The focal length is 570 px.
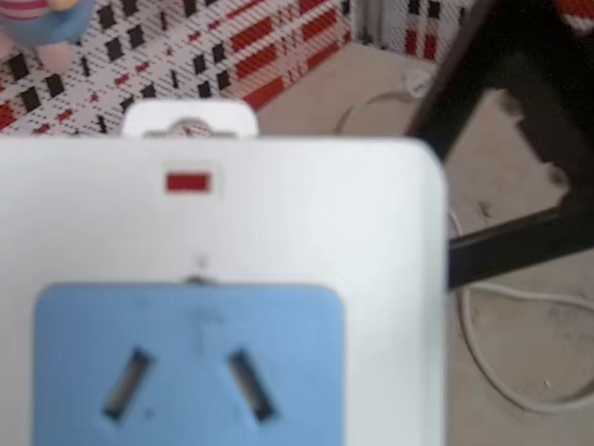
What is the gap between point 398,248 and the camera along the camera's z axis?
0.221 feet

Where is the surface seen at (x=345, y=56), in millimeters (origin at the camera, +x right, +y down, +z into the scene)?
(56, -209, 832)

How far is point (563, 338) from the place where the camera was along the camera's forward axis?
48.5cm

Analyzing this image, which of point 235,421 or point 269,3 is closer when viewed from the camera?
point 235,421

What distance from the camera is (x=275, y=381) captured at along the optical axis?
0.061 m

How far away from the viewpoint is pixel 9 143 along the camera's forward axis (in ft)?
0.193

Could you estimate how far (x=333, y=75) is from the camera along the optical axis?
80.1cm

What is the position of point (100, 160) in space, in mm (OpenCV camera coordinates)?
(-22, -6, 61)

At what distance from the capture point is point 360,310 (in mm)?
65

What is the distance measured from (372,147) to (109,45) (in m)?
0.612

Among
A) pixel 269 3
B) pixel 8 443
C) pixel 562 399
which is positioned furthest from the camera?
pixel 269 3

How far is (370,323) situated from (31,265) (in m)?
0.038

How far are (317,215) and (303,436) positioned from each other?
0.074 ft

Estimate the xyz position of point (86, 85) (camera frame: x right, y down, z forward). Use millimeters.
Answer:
(-235, -142, 611)

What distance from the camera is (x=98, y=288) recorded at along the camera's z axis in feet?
0.190

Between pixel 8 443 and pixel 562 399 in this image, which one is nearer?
pixel 8 443

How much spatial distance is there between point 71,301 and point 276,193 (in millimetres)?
25

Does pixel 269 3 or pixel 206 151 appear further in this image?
pixel 269 3

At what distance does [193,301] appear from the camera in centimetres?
6.0

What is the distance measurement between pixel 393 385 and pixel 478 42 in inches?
4.05

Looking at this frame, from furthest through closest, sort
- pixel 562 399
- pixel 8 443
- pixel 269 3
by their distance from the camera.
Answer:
1. pixel 269 3
2. pixel 562 399
3. pixel 8 443

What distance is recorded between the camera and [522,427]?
0.432 m

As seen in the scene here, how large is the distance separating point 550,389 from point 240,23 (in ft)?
1.734
